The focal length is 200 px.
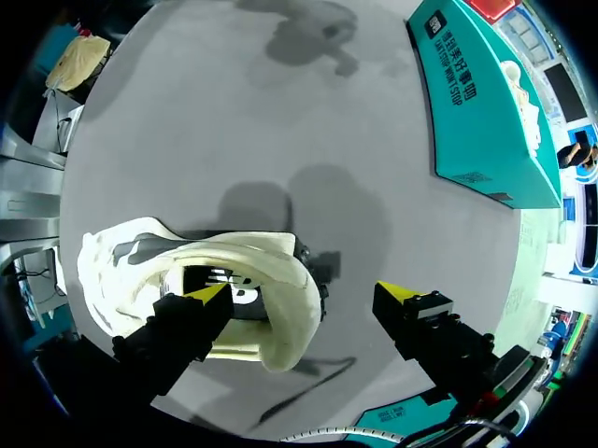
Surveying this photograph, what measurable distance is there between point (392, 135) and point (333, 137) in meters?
0.076

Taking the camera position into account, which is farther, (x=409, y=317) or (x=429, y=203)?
(x=429, y=203)

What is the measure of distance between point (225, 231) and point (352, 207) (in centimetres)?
13.0

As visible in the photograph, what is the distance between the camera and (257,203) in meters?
0.189

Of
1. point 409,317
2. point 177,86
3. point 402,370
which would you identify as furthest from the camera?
point 402,370

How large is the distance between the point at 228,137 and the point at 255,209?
82 mm

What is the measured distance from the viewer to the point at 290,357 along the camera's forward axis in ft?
0.306

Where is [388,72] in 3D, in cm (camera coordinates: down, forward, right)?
(-20.2, 20.8, 12.0)

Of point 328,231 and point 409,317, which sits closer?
point 409,317

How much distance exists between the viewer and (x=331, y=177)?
0.197 meters

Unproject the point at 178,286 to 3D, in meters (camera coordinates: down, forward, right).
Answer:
(0.045, 0.102, -0.079)

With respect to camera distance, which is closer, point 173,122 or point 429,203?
point 173,122

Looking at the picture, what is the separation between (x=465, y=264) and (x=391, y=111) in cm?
24.6

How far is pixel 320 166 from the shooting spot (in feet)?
0.642

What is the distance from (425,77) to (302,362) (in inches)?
17.49

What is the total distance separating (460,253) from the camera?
217 millimetres

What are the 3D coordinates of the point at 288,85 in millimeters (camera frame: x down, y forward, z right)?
(-149, 193, -17)

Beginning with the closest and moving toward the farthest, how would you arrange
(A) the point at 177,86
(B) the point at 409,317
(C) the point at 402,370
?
1. (B) the point at 409,317
2. (A) the point at 177,86
3. (C) the point at 402,370

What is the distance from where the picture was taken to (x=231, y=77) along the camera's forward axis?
185mm

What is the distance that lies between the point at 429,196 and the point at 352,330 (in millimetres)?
187

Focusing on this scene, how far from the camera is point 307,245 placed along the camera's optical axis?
0.635 feet

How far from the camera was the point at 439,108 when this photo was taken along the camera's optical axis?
0.634 feet

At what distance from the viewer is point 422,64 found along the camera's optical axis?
0.212 m
